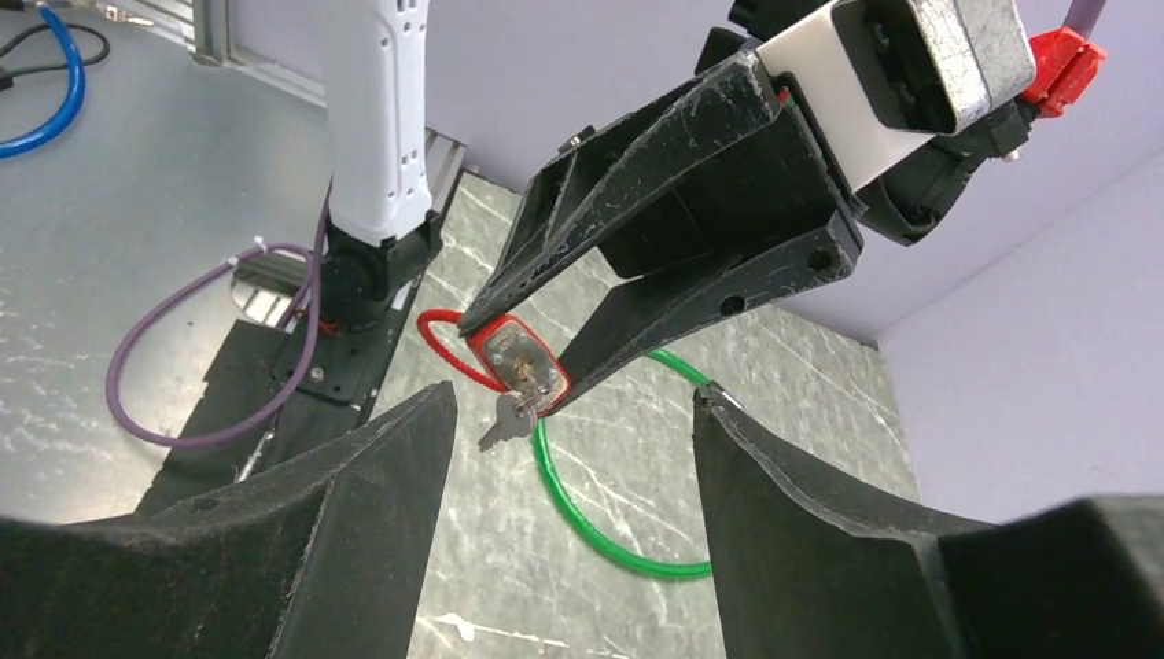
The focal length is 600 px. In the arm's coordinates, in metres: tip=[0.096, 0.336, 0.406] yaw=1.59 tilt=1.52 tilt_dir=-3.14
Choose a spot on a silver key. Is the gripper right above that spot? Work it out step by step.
Silver key: at (515, 424)
Going straight down, the gripper lands at: (355, 645)
Offset right in the picture ≈ -0.001 m
Offset up in the picture ≈ 0.014 m
Picture right, in the arm's axes = (cos(yaw), sin(yaw)) = (cos(1.59), sin(1.59)) = (-0.019, 1.000)
Picture up, in the arm's axes = (-sin(yaw), cos(yaw)) = (-1.000, -0.019)
Move = offset right × picture right + offset up × picture up = -0.001 × (-0.019, 1.000) + 0.014 × (-1.000, -0.019) = (-0.014, -0.001) m
New position = tip + move = (0.096, 0.336) + (-0.014, -0.001) = (0.082, 0.335) m
Length of the move = √((-0.014)² + (-0.001)²) = 0.014 m
Lined up (within 0.02 m)? 0.014 < 0.02, so yes
